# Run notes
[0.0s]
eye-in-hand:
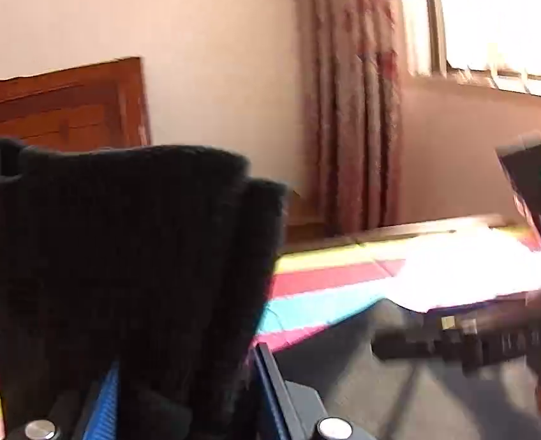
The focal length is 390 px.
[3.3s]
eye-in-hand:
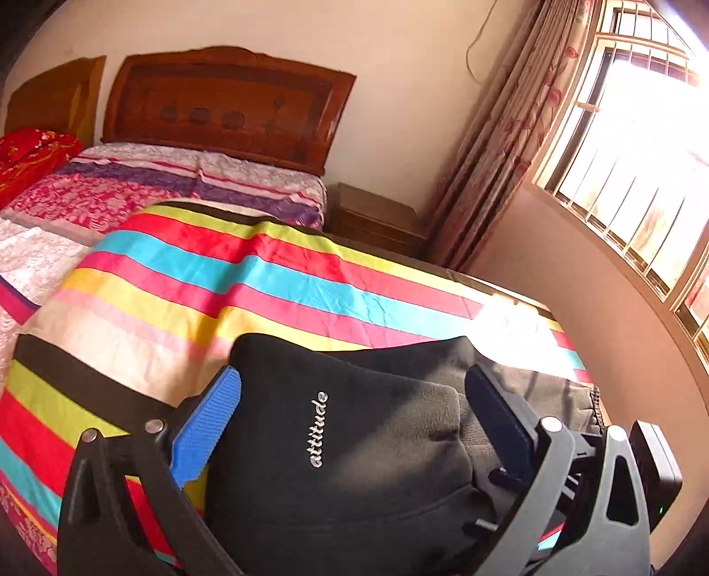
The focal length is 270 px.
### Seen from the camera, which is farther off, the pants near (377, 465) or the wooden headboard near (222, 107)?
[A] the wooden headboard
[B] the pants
[A] the wooden headboard

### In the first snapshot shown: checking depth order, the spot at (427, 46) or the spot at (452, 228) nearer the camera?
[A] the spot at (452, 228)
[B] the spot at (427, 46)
[A] the spot at (452, 228)

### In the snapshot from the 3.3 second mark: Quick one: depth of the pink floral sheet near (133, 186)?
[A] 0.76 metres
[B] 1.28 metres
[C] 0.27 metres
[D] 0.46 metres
[A] 0.76 metres

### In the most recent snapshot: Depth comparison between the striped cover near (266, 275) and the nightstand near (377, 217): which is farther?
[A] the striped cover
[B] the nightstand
[B] the nightstand

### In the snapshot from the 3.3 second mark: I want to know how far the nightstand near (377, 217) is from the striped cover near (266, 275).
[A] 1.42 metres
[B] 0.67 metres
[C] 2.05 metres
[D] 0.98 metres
[D] 0.98 metres

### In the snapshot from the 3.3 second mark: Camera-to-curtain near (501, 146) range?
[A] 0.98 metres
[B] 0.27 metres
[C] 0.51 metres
[A] 0.98 metres

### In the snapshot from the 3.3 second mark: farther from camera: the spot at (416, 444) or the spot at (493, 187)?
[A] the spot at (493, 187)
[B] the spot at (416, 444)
[A] the spot at (493, 187)

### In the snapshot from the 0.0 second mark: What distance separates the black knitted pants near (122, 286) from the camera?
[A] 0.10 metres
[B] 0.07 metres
[A] 0.10 metres

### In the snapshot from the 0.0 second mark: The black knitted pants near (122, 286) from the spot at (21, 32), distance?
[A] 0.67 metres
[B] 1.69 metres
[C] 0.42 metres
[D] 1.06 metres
[B] 1.69 metres

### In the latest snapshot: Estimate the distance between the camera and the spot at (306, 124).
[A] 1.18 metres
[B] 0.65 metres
[A] 1.18 metres

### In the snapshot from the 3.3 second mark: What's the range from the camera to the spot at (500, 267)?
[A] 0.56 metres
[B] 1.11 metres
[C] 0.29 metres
[B] 1.11 metres

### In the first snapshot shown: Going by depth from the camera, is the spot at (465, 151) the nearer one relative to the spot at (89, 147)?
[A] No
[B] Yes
[B] Yes

